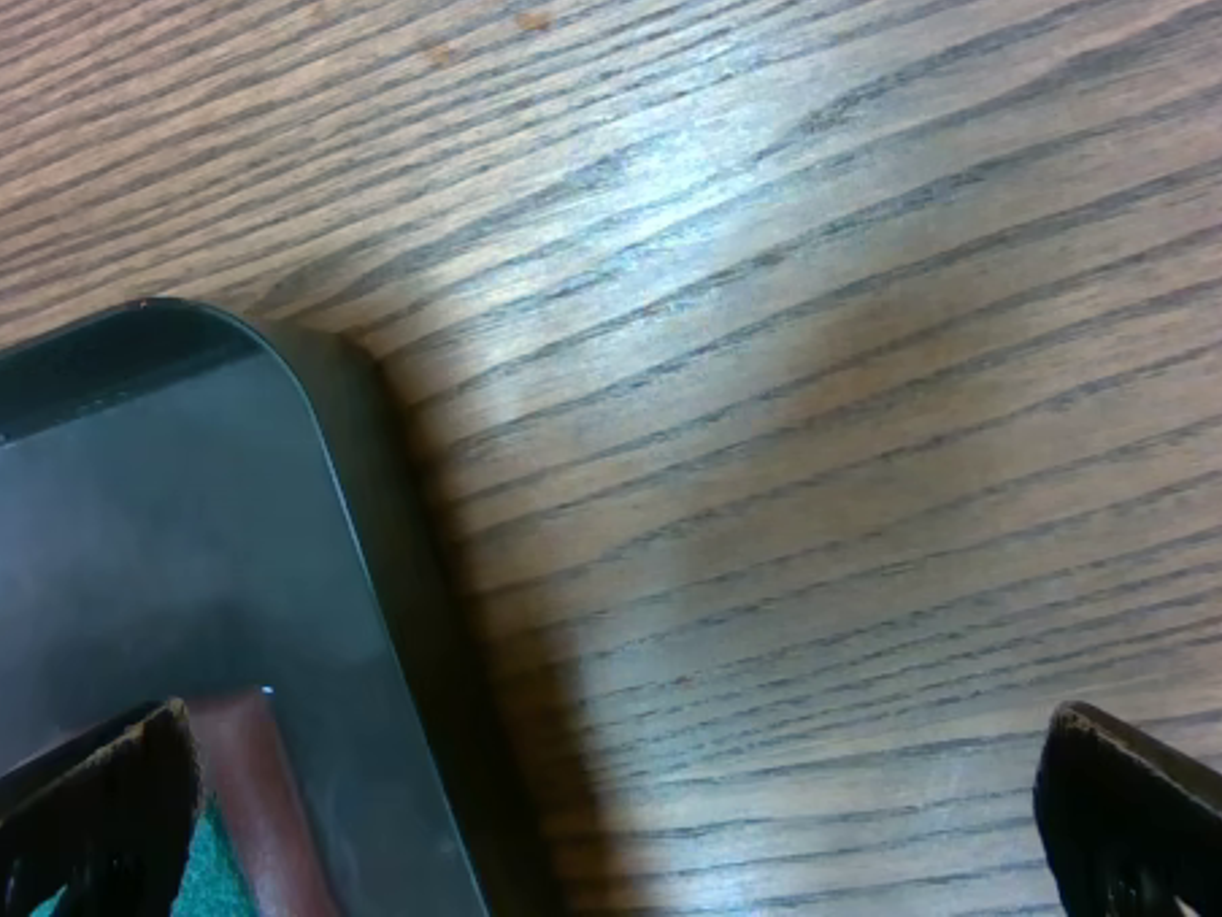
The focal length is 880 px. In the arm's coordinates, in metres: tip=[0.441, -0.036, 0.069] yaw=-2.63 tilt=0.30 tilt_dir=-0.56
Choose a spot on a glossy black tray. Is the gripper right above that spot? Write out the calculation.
Glossy black tray: pixel (95, 528)
Spot straight below the gripper: (672, 544)
Offset right in the picture ≈ -0.123 m
Offset up in the picture ≈ -0.003 m
Picture right, in the arm's axes = (cos(yaw), sin(yaw)) = (cos(-2.63), sin(-2.63)) = (-0.872, -0.490)
Picture up, in the arm's axes = (-sin(yaw), cos(yaw)) = (0.490, -0.872)
Move = offset right × picture right + offset up × picture up = -0.123 × (-0.872, -0.490) + (-0.003) × (0.490, -0.872) = (0.106, 0.063) m
Target = tip + move = (0.441, -0.036) + (0.106, 0.063) = (0.547, 0.027) m
Length of the move = √(0.106² + 0.063²) = 0.123 m
Lined up (within 0.02 m)? 0.123 ≥ 0.02, so no
